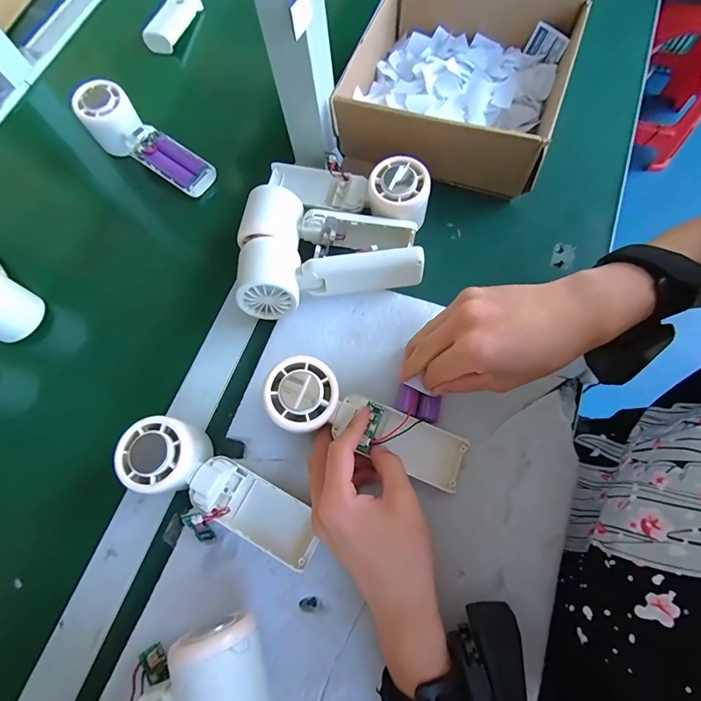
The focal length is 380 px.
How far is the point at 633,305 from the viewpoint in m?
0.24

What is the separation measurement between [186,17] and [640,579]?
2.552 ft

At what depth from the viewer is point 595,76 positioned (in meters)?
0.42

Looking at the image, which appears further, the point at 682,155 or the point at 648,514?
the point at 682,155

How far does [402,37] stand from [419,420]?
0.46m

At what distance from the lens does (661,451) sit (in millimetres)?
243

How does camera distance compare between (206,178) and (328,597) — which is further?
(206,178)

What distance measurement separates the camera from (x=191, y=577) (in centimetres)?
29.4

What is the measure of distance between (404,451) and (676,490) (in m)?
0.17

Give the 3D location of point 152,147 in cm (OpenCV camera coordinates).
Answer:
(-22.1, -22.6, 42.4)

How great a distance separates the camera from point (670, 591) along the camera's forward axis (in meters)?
0.22

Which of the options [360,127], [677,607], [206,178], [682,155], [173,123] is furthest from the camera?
[682,155]

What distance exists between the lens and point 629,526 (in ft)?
0.79

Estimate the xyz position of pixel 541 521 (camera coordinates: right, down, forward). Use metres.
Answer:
(0.146, 0.131, 0.291)

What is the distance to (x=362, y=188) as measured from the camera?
0.37 meters

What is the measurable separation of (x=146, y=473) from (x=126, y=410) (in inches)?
31.53

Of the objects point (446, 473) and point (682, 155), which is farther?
point (682, 155)

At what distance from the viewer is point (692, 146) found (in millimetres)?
1319

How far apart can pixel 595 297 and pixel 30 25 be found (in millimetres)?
838

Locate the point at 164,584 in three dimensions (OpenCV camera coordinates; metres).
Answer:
(-0.142, 0.179, 0.291)

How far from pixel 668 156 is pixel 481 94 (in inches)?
47.76

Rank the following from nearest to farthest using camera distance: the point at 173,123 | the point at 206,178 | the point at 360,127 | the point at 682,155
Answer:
1. the point at 360,127
2. the point at 206,178
3. the point at 173,123
4. the point at 682,155

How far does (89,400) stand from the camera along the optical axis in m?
0.92
